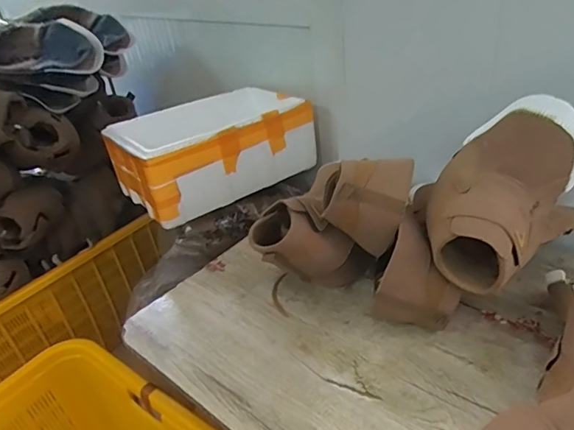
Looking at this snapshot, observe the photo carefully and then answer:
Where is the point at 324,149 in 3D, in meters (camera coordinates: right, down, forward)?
(0.095, -0.162, 1.107)

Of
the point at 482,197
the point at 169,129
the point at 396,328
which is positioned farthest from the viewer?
the point at 169,129

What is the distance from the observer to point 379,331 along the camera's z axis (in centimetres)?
68.3

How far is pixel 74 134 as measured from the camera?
1.089m

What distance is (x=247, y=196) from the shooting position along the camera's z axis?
1.035m

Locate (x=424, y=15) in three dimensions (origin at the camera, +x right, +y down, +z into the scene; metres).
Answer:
(0.243, -0.354, 0.777)

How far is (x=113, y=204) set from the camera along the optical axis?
1312mm

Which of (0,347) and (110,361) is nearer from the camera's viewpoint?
(110,361)

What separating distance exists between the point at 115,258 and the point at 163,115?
49.9 cm

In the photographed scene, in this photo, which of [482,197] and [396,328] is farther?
[396,328]

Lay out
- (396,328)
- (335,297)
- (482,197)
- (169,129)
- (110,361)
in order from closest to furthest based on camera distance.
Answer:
1. (482,197)
2. (396,328)
3. (335,297)
4. (110,361)
5. (169,129)

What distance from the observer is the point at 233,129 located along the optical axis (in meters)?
0.932

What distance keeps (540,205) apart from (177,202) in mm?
662

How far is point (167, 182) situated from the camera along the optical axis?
896mm

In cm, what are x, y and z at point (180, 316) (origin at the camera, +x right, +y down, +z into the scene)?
(-17.8, 17.2, 76.5)

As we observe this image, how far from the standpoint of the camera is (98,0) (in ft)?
5.355

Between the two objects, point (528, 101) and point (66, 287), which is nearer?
point (528, 101)

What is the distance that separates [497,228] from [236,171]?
578 millimetres

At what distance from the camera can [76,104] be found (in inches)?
47.62

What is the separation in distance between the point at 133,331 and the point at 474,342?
0.538m

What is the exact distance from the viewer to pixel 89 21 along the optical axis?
125.7 cm

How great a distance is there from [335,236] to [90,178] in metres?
0.934

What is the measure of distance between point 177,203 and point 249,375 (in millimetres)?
417
